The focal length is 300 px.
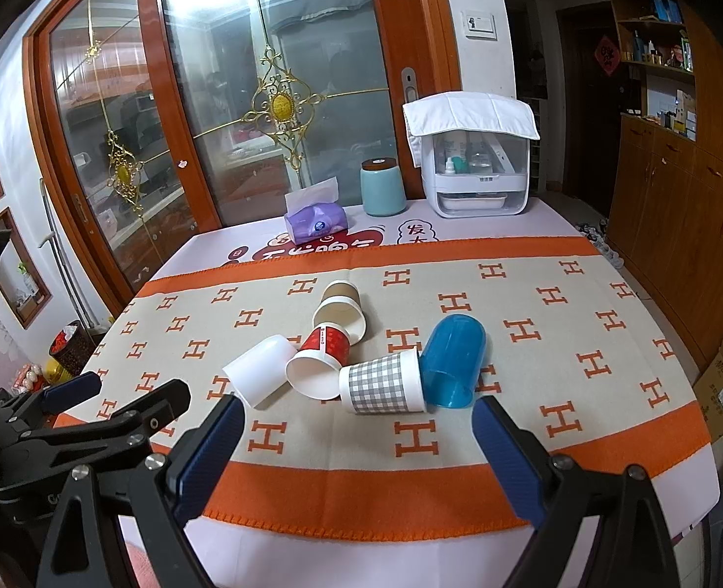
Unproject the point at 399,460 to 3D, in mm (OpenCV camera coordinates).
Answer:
(40, 169, 273)

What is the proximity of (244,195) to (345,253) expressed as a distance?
0.48m

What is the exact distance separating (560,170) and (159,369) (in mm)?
3652

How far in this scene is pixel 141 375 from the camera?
16.38 inches

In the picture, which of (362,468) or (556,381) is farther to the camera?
(556,381)

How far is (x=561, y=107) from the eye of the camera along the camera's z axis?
7.119 ft

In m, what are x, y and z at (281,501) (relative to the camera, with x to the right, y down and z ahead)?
(-0.083, 0.211, 0.248)

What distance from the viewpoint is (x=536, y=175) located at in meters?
2.67

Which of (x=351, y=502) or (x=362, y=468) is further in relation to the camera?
(x=362, y=468)

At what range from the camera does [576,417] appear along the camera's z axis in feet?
0.86

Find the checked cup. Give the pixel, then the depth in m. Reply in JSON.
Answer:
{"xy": [384, 385], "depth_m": 0.287}

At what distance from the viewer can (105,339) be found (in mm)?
527

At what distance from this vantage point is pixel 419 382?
0.904ft

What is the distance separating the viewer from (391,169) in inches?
26.70

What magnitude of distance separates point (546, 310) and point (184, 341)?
2.013ft

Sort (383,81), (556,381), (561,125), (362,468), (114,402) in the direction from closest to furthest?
(362,468) < (556,381) < (114,402) < (383,81) < (561,125)

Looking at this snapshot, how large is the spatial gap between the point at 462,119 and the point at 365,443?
610 millimetres

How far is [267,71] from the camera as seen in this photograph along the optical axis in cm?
63.3
